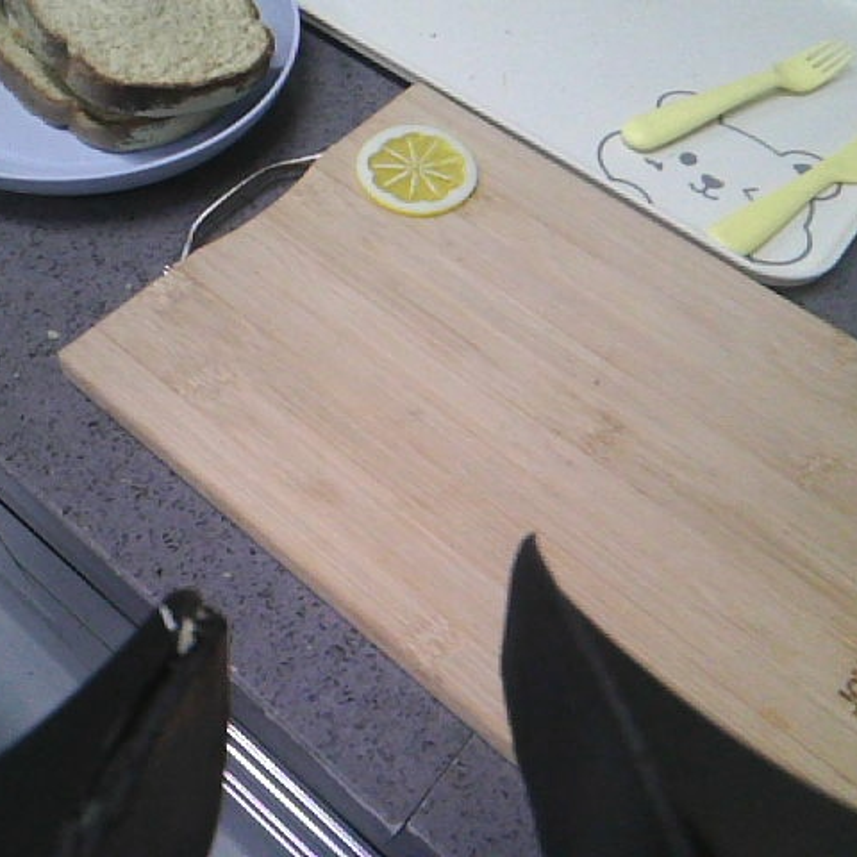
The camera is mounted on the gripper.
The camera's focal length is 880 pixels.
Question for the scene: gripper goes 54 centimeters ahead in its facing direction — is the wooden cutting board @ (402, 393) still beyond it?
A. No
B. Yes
A. No

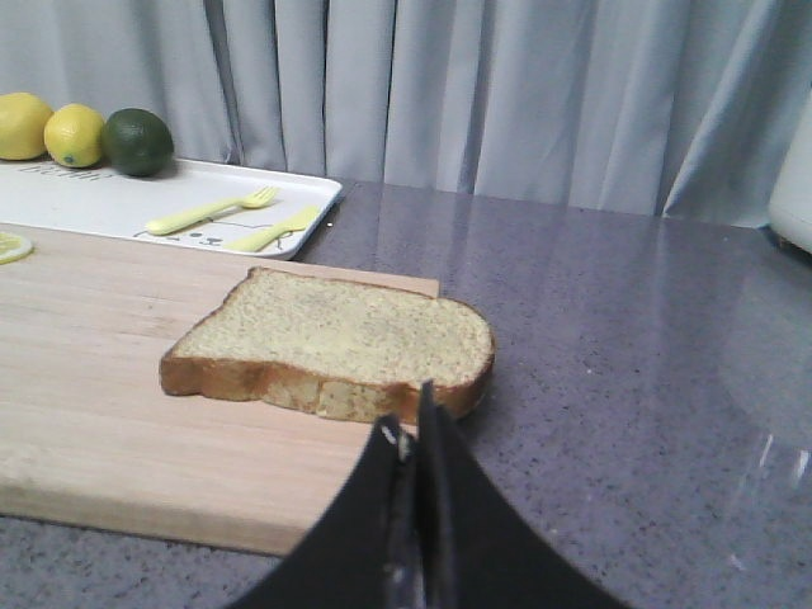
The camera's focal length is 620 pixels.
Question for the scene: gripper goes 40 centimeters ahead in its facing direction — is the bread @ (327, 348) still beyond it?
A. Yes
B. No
B. No

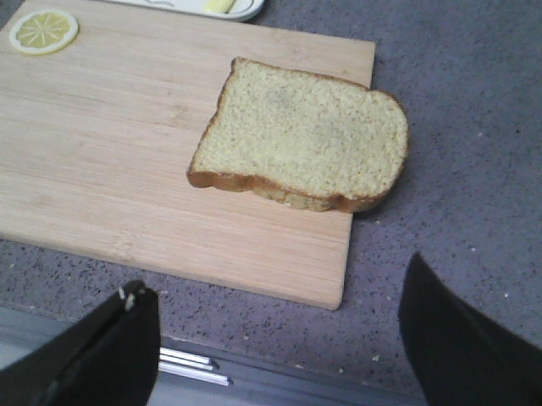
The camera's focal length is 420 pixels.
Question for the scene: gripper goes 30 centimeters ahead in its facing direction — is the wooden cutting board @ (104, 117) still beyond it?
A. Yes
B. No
B. No

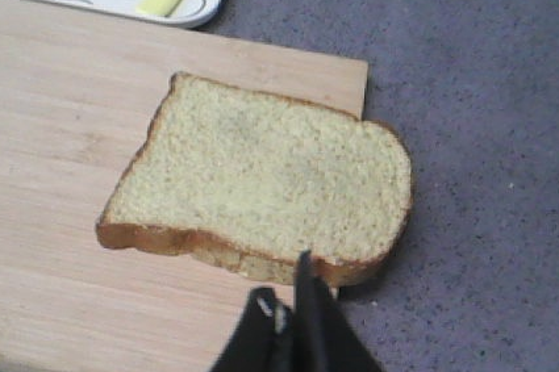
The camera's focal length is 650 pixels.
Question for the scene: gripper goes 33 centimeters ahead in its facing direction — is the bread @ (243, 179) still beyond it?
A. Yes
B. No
B. No

